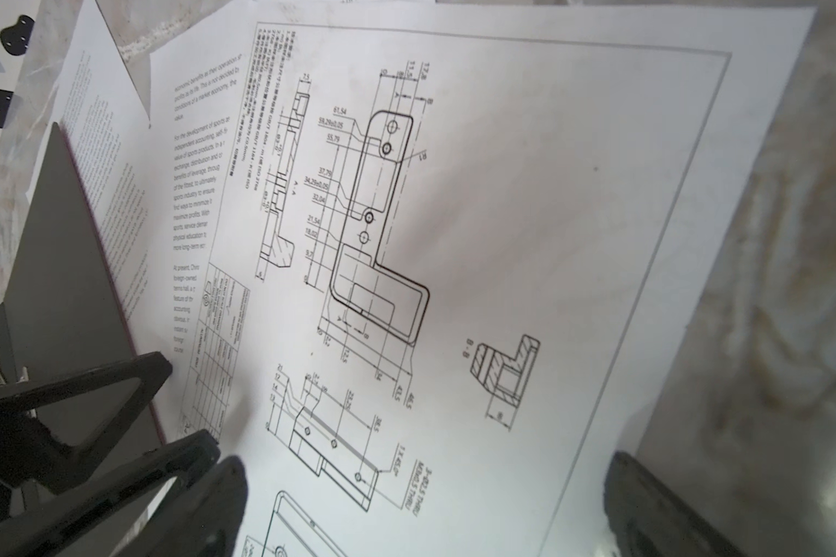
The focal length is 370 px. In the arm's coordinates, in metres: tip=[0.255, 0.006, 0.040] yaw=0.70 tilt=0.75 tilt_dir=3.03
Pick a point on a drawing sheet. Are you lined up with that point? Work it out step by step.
Drawing sheet: pixel (506, 224)
Spot straight below the gripper: (466, 439)
Error right in the picture: about 0.015 m
Error up in the picture: about 0.062 m
Picture right, in the arm's axes = (cos(yaw), sin(yaw)) = (cos(0.70), sin(0.70)) = (0.765, 0.644)
Picture up, in the arm's axes = (-sin(yaw), cos(yaw)) = (-0.644, 0.765)
Move = error right * picture right + error up * picture up = 0.015 * (0.765, 0.644) + 0.062 * (-0.644, 0.765) = (-0.028, 0.057) m
Target = tip + move = (0.255, 0.006) + (-0.028, 0.057) = (0.227, 0.063) m
Distance to move = sqrt((-0.028)^2 + 0.057^2) = 0.064 m
Lined up (within 0.02 m)? 0.064 >= 0.02, so no
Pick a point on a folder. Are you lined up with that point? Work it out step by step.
Folder: pixel (64, 257)
Spot straight below the gripper: (466, 439)
Error right in the picture: about -0.359 m
Error up in the picture: about 0.067 m
Picture right, in the arm's axes = (cos(yaw), sin(yaw)) = (cos(0.70), sin(0.70)) = (0.765, 0.644)
Picture up, in the arm's axes = (-sin(yaw), cos(yaw)) = (-0.644, 0.765)
Move = error right * picture right + error up * picture up = -0.359 * (0.765, 0.644) + 0.067 * (-0.644, 0.765) = (-0.318, -0.180) m
Target = tip + move = (0.255, 0.006) + (-0.318, -0.180) = (-0.063, -0.174) m
Distance to move = sqrt((-0.318)^2 + (-0.180)^2) = 0.365 m
Lined up (within 0.02 m)? 0.365 >= 0.02, so no
